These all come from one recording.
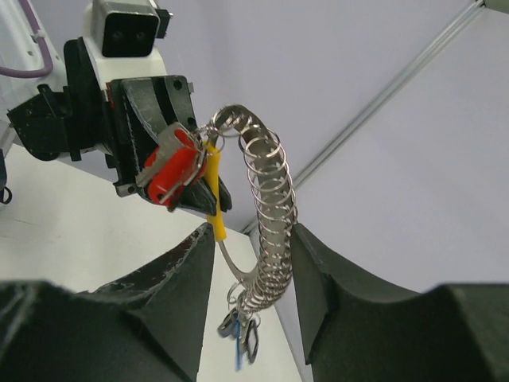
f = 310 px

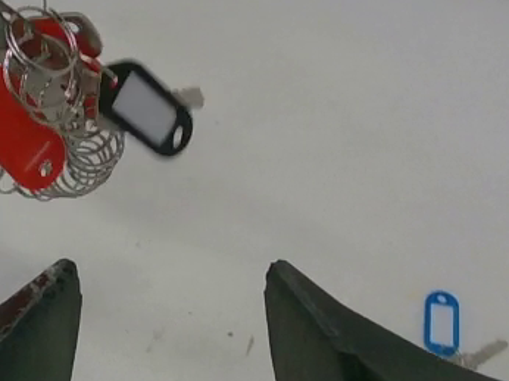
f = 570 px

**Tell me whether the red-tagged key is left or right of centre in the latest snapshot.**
left

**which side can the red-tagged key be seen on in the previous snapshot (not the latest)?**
left

